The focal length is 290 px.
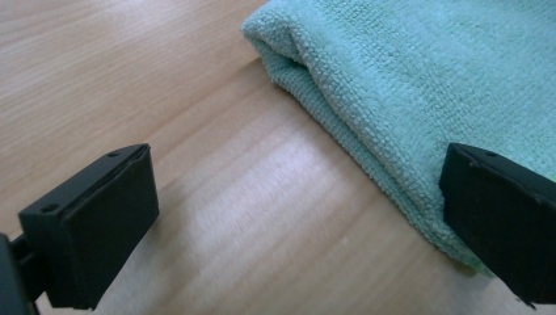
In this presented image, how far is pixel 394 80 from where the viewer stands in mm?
97

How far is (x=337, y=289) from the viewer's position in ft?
0.29

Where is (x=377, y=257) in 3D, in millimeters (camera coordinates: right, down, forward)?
(32, 33, 93)

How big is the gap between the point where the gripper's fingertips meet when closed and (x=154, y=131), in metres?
0.06

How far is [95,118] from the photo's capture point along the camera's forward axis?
0.12 meters

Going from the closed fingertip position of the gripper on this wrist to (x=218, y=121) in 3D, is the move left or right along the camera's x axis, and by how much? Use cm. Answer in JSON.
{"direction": "left", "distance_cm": 3.4}

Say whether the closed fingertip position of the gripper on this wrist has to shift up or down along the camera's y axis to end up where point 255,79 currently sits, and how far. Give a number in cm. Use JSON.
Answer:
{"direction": "up", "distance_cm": 3.6}

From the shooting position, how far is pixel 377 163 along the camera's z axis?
99 mm

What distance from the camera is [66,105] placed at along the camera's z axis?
0.12 metres

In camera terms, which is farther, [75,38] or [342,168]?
[75,38]

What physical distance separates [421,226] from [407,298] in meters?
0.02

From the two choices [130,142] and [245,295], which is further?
[130,142]

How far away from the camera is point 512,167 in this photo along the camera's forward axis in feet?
0.22

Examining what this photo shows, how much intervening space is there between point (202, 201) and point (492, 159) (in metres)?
0.09

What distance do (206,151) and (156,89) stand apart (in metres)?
0.04

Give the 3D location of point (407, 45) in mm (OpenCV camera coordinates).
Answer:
(47, -41, 103)

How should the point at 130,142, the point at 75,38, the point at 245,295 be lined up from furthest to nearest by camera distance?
1. the point at 75,38
2. the point at 130,142
3. the point at 245,295

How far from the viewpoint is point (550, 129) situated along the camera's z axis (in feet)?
0.32

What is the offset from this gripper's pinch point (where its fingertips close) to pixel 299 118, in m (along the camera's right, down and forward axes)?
(-0.001, -0.018, 0.003)

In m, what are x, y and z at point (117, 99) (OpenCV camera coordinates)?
(-0.068, -0.025, 0.119)

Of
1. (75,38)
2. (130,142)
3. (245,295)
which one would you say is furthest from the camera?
(75,38)

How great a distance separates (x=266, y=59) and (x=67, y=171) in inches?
3.40

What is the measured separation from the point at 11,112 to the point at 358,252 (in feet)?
0.48

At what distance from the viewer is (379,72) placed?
3.82 inches

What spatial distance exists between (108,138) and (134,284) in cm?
5.6

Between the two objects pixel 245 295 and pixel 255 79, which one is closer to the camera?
pixel 245 295

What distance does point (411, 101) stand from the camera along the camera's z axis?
9.5cm
